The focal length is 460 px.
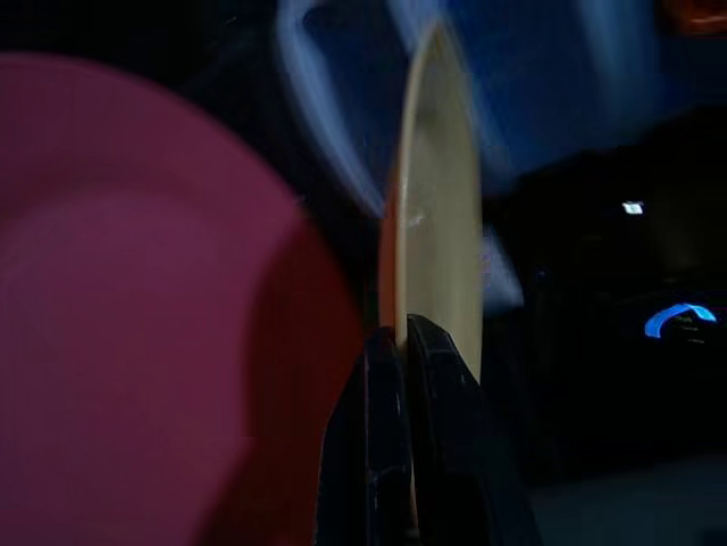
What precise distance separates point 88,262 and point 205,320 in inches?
1.73

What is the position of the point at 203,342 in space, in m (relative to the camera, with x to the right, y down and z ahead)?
(-0.059, 0.028, 0.170)

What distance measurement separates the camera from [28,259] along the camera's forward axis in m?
0.14

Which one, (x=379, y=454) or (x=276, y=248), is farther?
(x=276, y=248)

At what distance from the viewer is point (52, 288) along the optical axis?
140 millimetres

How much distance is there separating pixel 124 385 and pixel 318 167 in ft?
0.73

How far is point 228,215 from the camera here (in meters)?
0.19

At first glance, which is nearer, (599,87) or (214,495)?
(214,495)

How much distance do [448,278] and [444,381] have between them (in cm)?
14.3

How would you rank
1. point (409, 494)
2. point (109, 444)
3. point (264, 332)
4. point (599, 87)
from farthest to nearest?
point (599, 87)
point (264, 332)
point (109, 444)
point (409, 494)

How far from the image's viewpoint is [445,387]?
0.255 ft

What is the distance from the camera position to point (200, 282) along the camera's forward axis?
0.18 m

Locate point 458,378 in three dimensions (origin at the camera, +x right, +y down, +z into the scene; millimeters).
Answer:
(17, 19, 80)

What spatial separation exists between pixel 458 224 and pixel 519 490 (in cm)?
17.5

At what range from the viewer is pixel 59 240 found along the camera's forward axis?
146mm

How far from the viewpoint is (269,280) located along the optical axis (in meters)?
0.19

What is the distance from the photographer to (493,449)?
0.223ft

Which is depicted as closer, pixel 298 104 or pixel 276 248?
pixel 276 248

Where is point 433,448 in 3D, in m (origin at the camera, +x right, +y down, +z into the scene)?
(0.011, 0.028, 0.070)

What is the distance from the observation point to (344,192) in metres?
0.34

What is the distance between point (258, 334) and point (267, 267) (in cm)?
2.9

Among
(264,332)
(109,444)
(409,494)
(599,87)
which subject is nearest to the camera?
(409,494)
